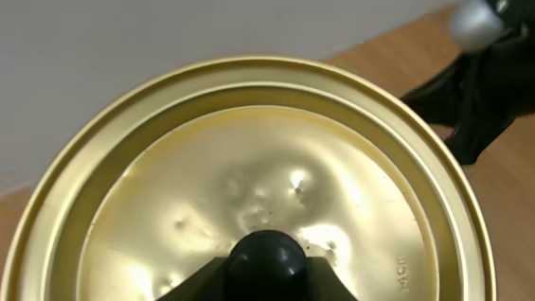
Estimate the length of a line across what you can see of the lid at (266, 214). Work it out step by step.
Actual size ≈ 16.8 cm
Edges: (29, 205), (483, 224)
Apparent size = √((483 - 29)² + (224 - 205)²) = 454 px
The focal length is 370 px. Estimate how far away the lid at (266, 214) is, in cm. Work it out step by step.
Distance = focal length · actual size / apparent size = 370 · 16.8 / 454 = 13.7 cm
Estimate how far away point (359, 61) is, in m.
0.512
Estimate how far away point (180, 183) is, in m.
0.147
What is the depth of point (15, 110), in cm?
29.8
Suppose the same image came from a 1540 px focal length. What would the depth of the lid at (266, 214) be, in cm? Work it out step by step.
Distance = focal length · actual size / apparent size = 1540 · 16.8 / 454 = 57.0 cm
